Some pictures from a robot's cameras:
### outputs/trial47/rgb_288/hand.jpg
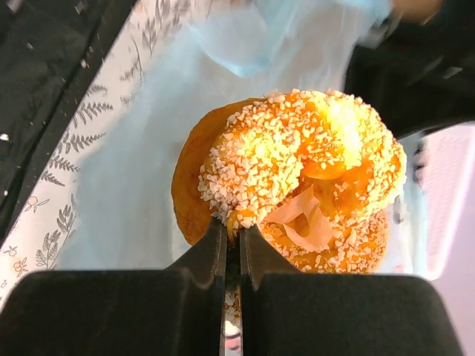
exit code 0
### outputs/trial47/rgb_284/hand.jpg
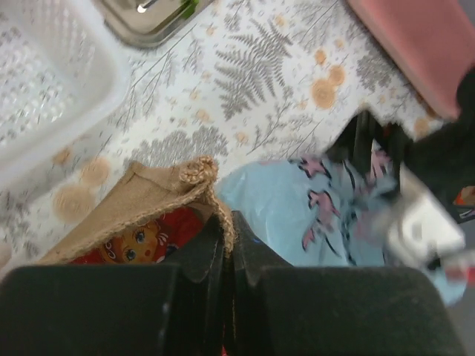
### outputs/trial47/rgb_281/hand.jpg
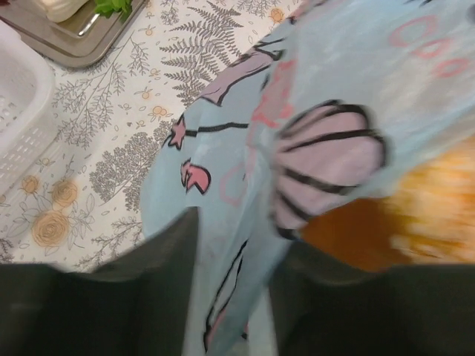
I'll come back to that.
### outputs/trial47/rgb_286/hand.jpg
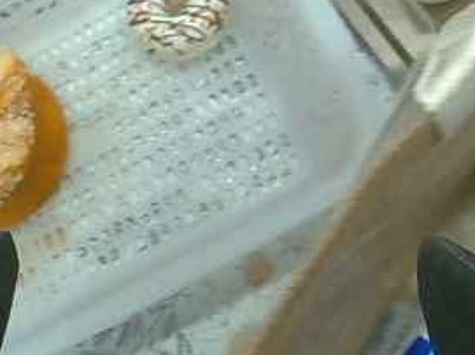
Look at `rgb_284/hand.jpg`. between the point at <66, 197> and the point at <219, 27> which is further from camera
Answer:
The point at <219, 27>.
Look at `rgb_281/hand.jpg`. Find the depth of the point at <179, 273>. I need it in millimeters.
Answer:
Approx. 96 millimetres.
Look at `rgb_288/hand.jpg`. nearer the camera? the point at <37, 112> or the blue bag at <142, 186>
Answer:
The point at <37, 112>.
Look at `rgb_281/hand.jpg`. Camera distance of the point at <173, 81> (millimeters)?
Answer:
Approx. 361 millimetres.
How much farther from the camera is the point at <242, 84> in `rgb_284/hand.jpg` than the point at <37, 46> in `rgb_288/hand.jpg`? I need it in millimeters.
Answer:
109 millimetres.
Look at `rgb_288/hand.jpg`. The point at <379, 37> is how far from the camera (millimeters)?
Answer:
Approx. 171 millimetres.
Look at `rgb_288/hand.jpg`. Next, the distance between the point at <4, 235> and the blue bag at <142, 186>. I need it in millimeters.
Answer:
Approx. 135 millimetres.
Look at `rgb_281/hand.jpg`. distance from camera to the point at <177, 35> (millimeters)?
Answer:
Approx. 374 millimetres.
